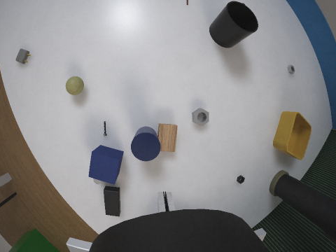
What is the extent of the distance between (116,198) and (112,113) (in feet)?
0.61

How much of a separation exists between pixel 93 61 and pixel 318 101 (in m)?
0.81

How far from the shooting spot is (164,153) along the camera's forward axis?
0.31m

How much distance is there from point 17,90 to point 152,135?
1.299 feet

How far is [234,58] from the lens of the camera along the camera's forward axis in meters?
0.31

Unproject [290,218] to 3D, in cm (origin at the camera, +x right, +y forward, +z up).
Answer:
(45.8, 33.4, -33.4)

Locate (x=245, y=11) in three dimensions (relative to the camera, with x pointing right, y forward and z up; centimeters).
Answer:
(17.6, 22.2, 24.6)

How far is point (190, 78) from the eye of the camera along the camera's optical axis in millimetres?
302

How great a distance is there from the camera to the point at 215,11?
0.957 feet

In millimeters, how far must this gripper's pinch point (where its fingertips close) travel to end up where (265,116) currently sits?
365

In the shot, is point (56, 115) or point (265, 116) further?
point (265, 116)

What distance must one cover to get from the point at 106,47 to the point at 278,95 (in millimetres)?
471

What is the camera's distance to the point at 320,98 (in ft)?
1.27

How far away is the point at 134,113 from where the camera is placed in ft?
0.96

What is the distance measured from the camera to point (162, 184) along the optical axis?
320 mm

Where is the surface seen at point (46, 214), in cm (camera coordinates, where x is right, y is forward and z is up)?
(-152.4, 117.9, -115.4)

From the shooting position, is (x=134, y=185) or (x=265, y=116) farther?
(x=265, y=116)

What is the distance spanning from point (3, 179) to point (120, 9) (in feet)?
7.41

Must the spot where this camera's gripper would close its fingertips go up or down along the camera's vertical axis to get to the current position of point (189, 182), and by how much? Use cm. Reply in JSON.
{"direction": "down", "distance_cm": 7.3}

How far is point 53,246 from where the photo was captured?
1228mm

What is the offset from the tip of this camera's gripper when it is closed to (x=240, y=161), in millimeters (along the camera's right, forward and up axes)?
(191, 234, -32)

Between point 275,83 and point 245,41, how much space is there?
0.472 ft

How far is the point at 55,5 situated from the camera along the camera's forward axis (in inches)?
8.85

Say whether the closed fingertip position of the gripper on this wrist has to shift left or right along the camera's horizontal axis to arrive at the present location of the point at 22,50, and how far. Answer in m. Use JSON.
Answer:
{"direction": "left", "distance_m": 0.377}
